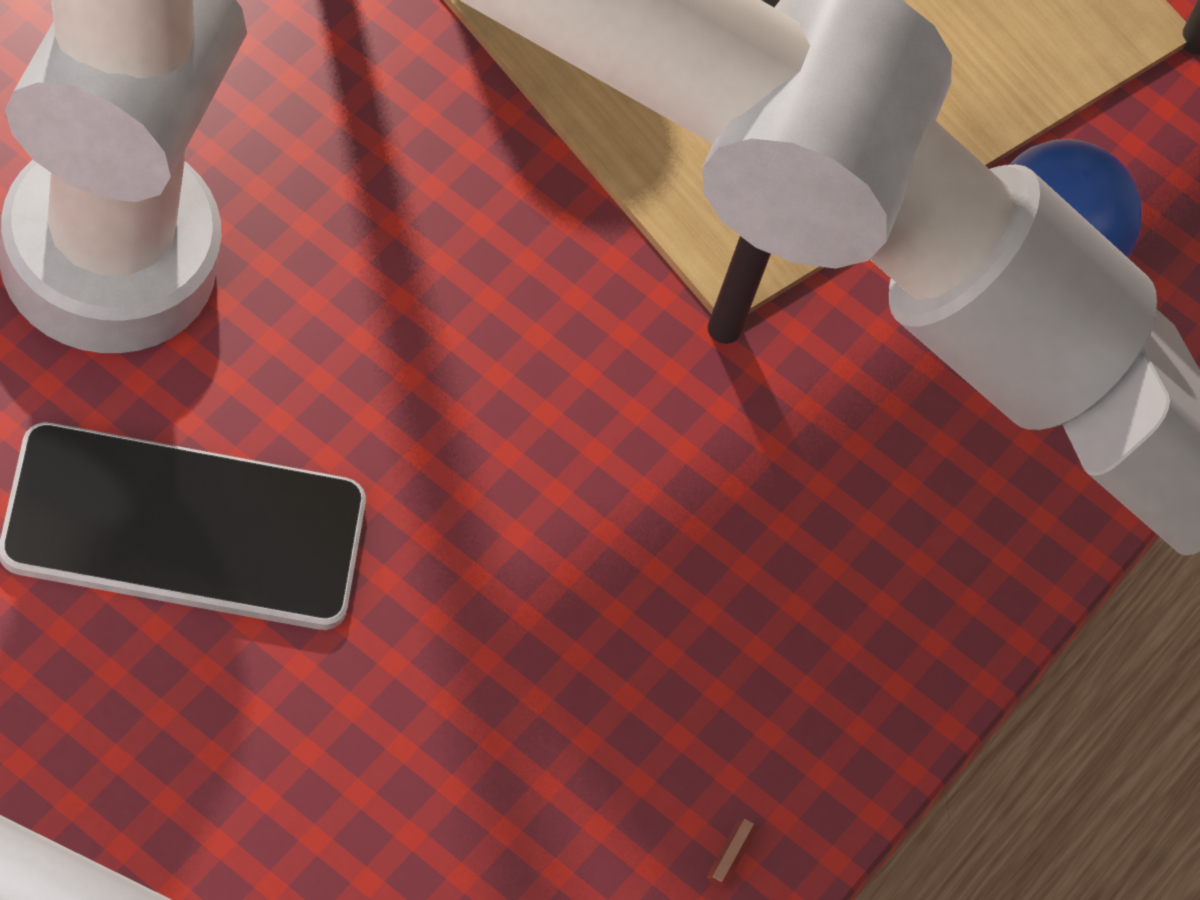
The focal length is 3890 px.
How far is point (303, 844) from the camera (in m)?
1.547
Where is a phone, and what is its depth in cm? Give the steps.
Position in the image: (183, 526)
Endpoints: (11, 494), (355, 558)
Size in the image = sqrt((355 - 11)^2 + (558 - 494)^2) = 350 px
True size: about 14.3 cm
Distance from the camera = focal length * true size / size in the image = 3890 * 14.3 / 350 = 158.9 cm
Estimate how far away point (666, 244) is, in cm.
170.6
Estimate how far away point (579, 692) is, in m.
1.599
